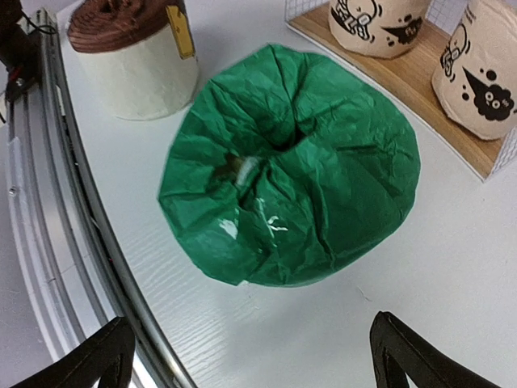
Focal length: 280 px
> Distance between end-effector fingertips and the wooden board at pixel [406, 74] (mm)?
299mm.
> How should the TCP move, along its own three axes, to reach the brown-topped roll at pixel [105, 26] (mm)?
The gripper should go 112mm left, 131mm up and 149mm forward.
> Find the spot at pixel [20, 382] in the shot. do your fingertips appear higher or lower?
In the shot, the fingertips appear higher than the spot at pixel [20, 382].
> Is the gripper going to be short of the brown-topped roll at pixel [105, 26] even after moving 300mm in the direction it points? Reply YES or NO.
NO
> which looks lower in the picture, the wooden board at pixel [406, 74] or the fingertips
In the picture, the fingertips appear lower than the wooden board at pixel [406, 74].
